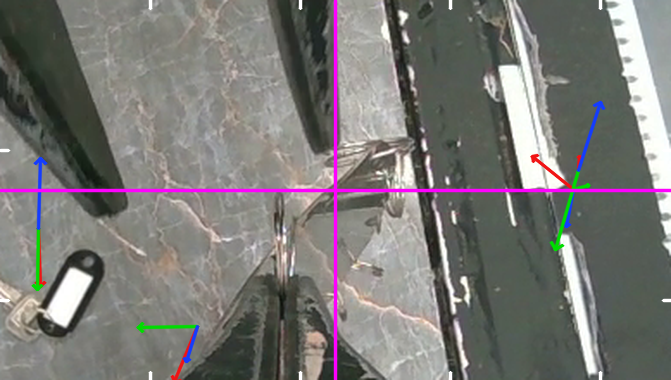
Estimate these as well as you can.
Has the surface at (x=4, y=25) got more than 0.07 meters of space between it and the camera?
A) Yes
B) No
A)
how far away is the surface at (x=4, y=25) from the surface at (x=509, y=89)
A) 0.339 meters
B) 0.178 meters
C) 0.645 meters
A)
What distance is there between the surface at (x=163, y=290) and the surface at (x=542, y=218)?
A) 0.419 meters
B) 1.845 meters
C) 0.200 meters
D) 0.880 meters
C)
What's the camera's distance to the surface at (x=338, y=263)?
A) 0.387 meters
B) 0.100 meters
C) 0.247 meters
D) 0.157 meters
A)
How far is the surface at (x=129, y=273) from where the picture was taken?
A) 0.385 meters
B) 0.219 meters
A)
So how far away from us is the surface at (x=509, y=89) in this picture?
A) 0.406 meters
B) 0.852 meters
A)
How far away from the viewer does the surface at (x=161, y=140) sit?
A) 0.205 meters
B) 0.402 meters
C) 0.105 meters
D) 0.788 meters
B)
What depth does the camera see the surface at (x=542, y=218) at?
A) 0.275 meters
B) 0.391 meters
B)
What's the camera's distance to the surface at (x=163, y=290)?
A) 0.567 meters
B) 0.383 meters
B)
